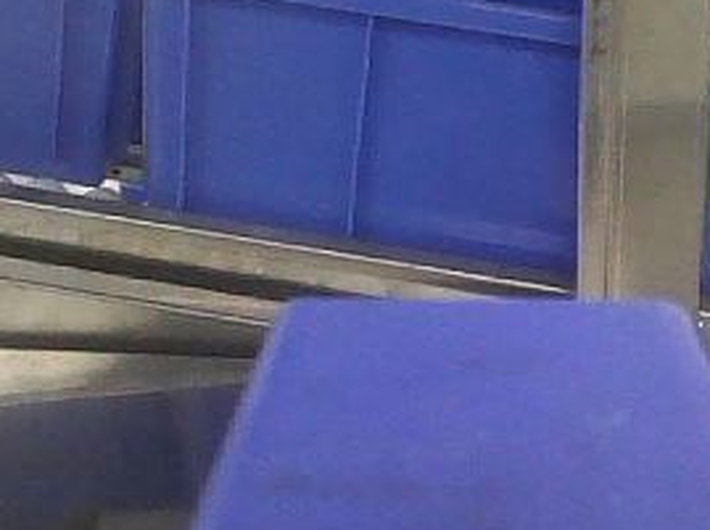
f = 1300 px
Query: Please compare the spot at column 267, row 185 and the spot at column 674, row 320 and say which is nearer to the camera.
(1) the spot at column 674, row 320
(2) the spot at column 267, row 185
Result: (1) the spot at column 674, row 320
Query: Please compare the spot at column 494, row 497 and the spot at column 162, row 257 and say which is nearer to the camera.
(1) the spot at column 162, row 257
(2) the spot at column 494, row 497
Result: (2) the spot at column 494, row 497
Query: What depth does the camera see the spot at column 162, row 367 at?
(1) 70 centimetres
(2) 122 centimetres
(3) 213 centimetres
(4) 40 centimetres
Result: (1) 70 centimetres
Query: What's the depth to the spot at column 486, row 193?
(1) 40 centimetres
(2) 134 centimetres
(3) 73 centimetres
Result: (3) 73 centimetres
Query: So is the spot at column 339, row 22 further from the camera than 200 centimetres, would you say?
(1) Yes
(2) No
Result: (2) No
